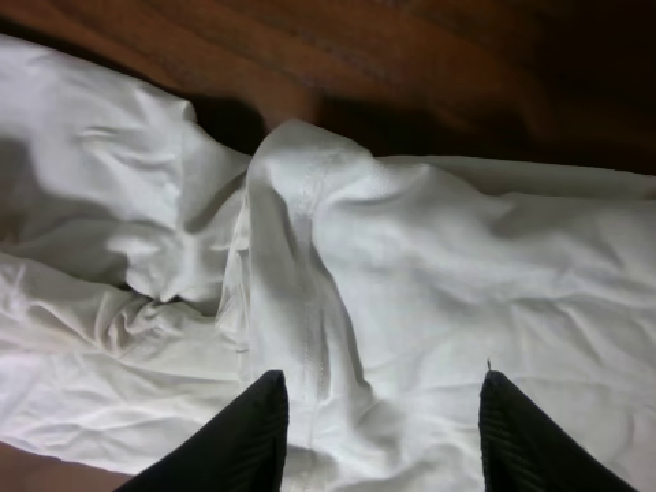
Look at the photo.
Operator: How far in the gripper's pointing direction does the white fabric located at x=418, y=265 lie beyond the fingertips?
Robot: 7.2cm
Operator: The white fabric located at x=418, y=265 sits on which side of the fingers, left or right?
Robot: right
